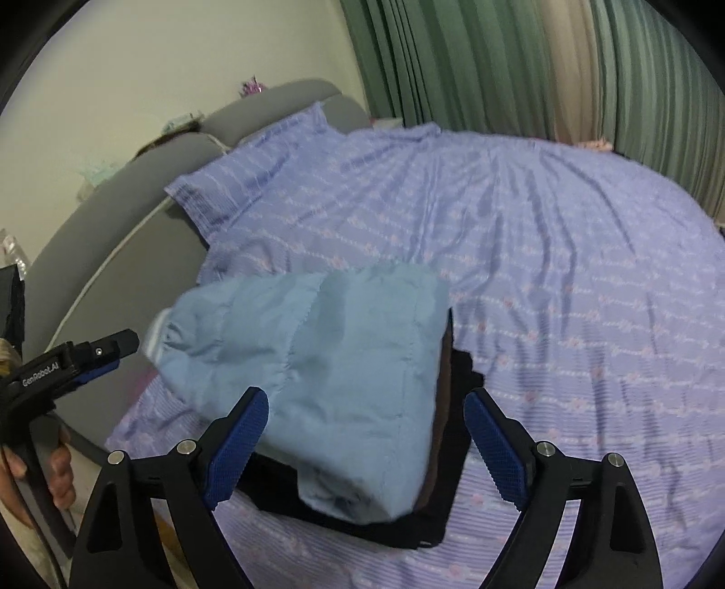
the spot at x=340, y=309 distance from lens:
16.7 cm
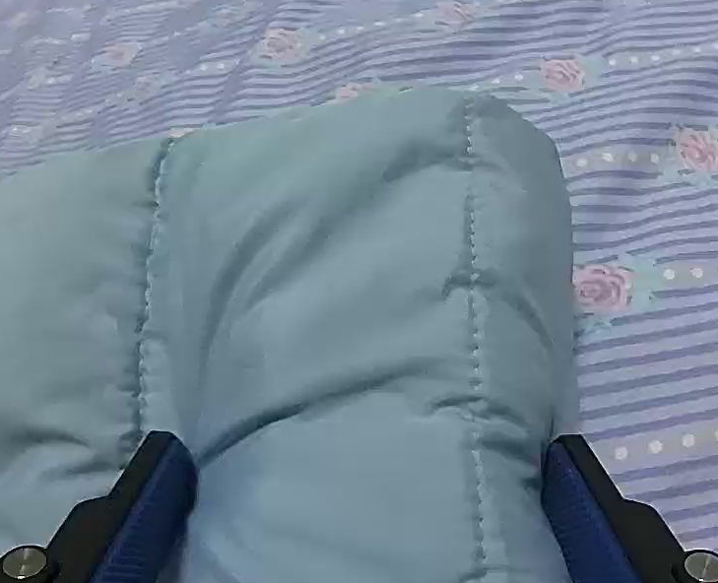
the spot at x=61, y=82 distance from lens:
35.9 cm
